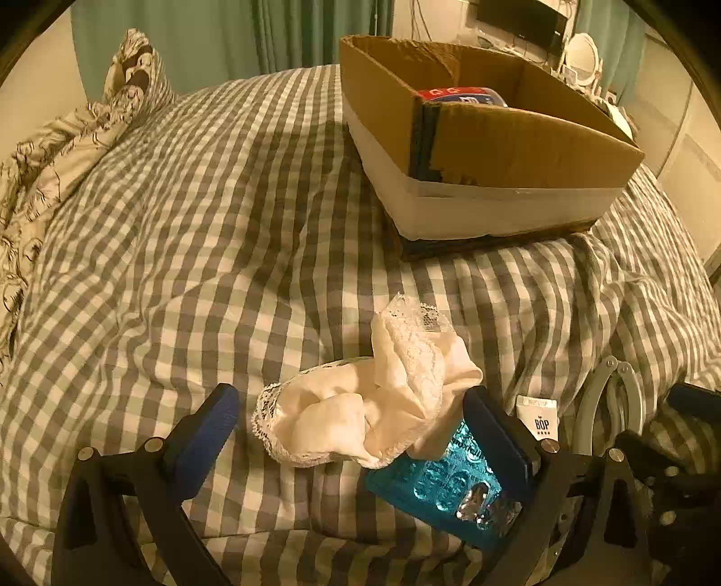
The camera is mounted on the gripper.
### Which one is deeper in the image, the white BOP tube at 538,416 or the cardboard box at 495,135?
the white BOP tube

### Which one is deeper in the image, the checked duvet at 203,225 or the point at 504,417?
the checked duvet at 203,225

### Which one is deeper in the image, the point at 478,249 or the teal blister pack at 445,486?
the point at 478,249

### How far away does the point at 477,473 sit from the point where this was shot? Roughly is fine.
11 cm

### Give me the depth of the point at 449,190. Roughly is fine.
12 cm

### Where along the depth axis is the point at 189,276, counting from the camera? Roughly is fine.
16 cm

